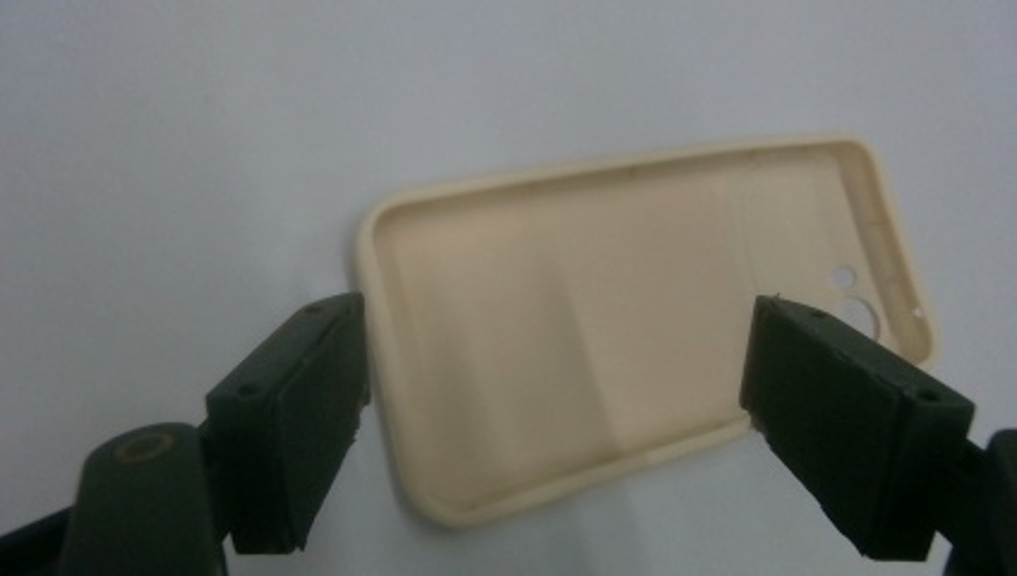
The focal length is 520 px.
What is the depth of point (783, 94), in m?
0.18
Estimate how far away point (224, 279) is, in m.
0.13
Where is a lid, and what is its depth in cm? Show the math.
Position in the image: (562, 282)
Endpoints: (588, 166), (683, 451)
Size in pixels = sqrt((683 - 588)**2 + (451 - 166)**2) = 300 px
Physical size ~ 8.7 cm
Depth = focal length * physical size / size in pixels = 520 * 8.7 / 300 = 15.1 cm
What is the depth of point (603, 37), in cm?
16.6
